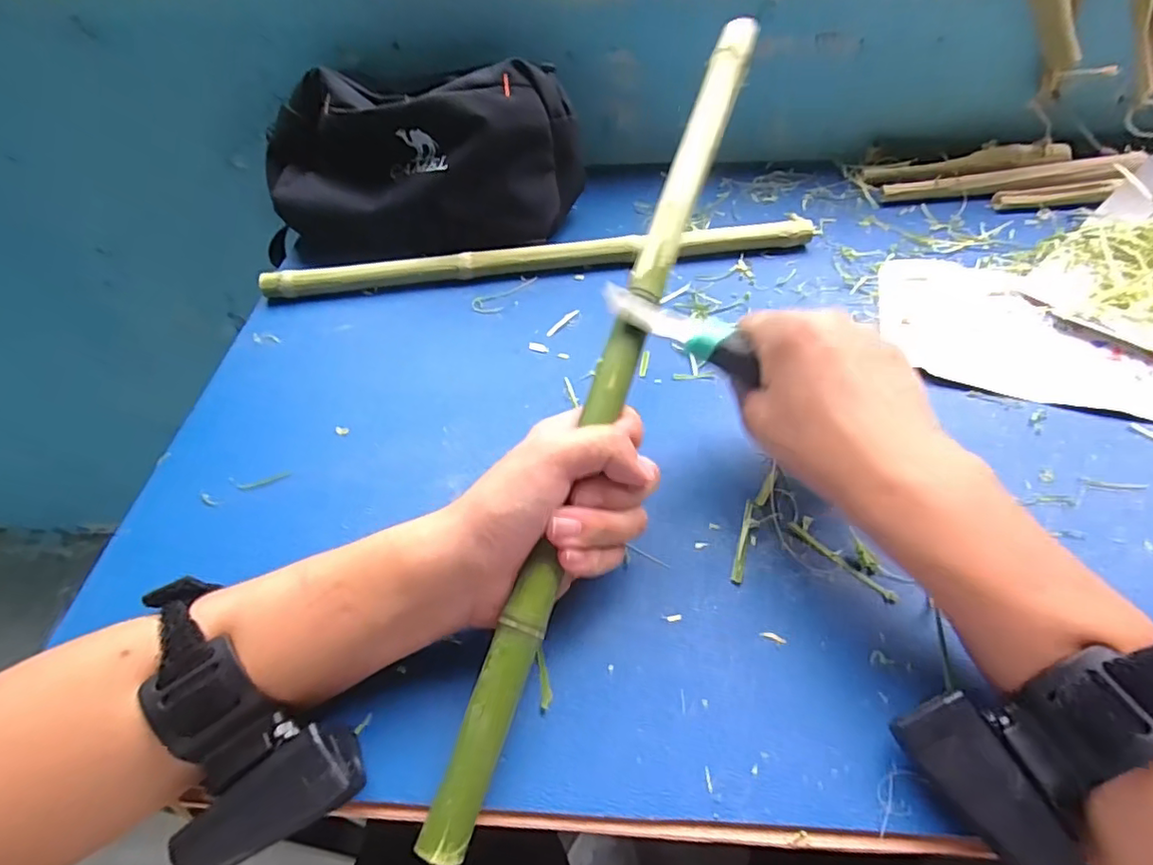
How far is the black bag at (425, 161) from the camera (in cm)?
52.0
